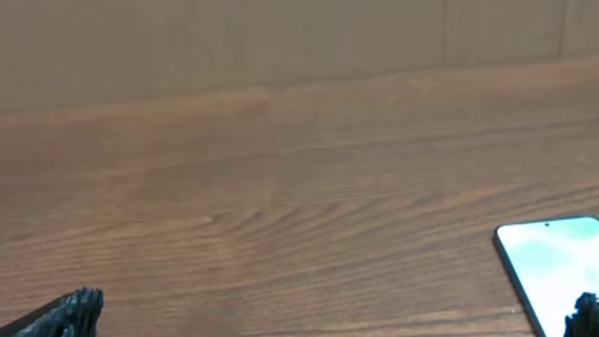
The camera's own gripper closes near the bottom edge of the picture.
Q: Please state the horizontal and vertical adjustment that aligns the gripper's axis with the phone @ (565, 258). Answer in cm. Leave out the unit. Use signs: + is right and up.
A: [14.8, -13.9]
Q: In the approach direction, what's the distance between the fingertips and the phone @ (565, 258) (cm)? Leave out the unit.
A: 19.0
